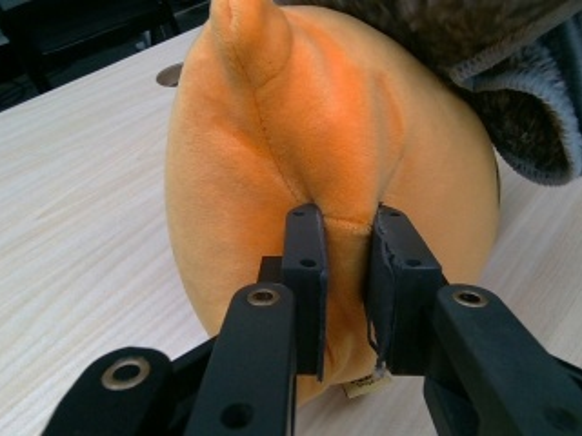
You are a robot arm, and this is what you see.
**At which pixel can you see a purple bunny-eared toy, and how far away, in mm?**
This photo doesn't show any purple bunny-eared toy.

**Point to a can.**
I don't see the can anywhere in the frame.

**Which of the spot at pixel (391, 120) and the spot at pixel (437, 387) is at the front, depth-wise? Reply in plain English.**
Comparing how far the spot at pixel (391, 120) and the spot at pixel (437, 387) are from the camera, the nearer is the spot at pixel (437, 387).

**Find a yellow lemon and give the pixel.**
The camera can't see the yellow lemon from here.

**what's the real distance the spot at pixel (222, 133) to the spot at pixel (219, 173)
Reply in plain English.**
The segment joining the spot at pixel (222, 133) and the spot at pixel (219, 173) has a length of 10 millimeters.

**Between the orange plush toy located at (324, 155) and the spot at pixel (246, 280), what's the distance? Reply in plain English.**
distance from the orange plush toy located at (324, 155) to the spot at pixel (246, 280) is roughly 37 millimeters

